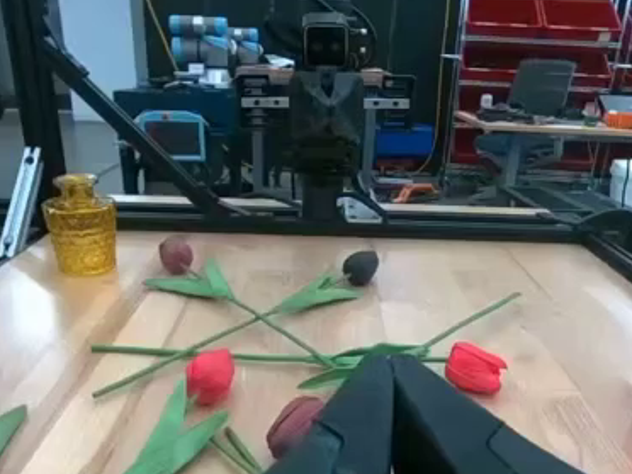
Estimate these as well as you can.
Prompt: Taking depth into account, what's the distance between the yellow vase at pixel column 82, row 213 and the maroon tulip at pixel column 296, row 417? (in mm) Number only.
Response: 377

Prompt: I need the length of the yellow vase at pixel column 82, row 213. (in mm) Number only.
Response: 108

